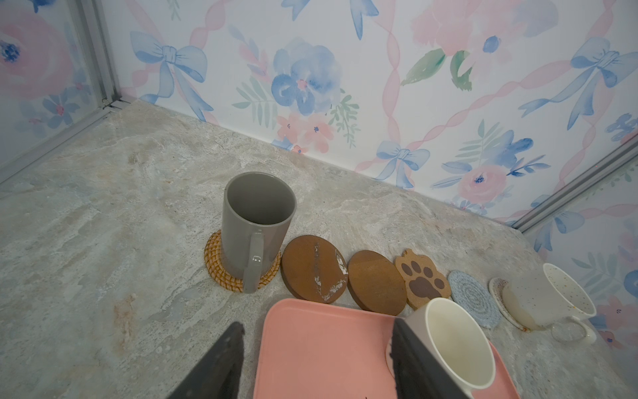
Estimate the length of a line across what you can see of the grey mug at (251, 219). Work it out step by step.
Actual span ≈ 13.0 cm
Endpoints: (230, 274), (270, 174)
Span in pixels = sqrt((270 - 230)^2 + (274 - 174)^2) = 108 px
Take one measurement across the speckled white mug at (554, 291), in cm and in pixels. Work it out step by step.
Actual span ≈ 11.2 cm
Endpoints: (545, 328), (560, 269)
Span in pixels = sqrt((560 - 545)^2 + (328 - 269)^2) = 61 px
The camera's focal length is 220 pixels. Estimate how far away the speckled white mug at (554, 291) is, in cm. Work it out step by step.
Distance = focal length * actual span / span in pixels = 220 * 11.2 / 61 = 40.4 cm
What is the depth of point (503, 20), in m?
0.42
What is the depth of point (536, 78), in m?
0.48
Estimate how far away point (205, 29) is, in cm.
42.8
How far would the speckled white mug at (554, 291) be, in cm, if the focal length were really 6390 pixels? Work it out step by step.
Distance = focal length * actual span / span in pixels = 6390 * 11.2 / 61 = 1173.2 cm
